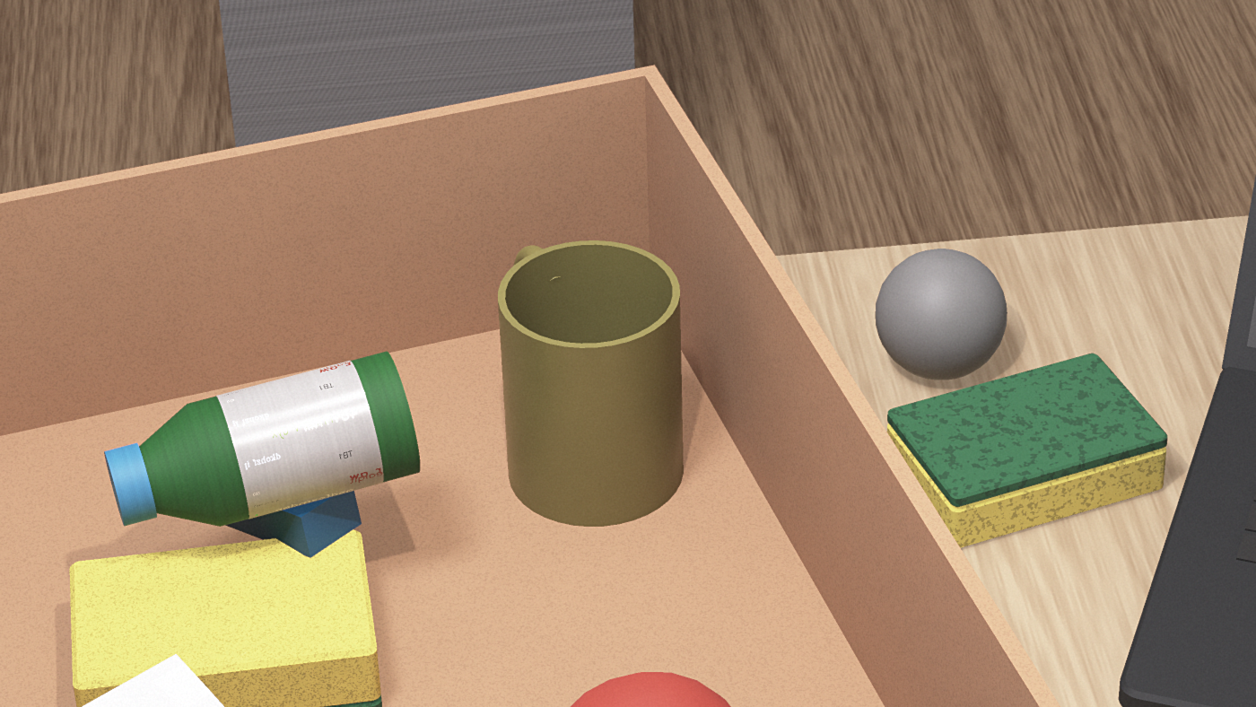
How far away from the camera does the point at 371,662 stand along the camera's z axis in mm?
1277

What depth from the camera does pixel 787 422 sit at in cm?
133.7

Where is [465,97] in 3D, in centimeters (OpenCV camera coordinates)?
(-11.9, -18.8, 246.0)

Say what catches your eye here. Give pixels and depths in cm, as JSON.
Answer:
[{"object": "sponge", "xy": [231, 623], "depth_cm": 128.8}, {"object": "ball", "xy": [941, 314], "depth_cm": 141.9}]

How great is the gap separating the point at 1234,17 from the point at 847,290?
1487 millimetres

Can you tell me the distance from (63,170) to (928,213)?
71.1 cm

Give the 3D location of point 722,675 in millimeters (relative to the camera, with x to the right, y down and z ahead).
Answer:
(37, 125, 1306)

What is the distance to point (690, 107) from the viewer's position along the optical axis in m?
2.82

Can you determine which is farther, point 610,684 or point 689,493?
point 689,493

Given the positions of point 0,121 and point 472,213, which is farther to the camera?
point 0,121

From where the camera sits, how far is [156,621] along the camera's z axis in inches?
50.77

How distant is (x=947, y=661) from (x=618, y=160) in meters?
0.34

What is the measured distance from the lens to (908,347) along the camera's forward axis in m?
1.43

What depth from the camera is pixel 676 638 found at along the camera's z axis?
1.32 meters

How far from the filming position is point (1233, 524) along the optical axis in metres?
1.36

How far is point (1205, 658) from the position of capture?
50.92 inches

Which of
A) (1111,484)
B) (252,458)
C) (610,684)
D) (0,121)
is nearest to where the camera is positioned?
(610,684)

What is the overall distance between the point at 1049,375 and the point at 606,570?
0.683ft
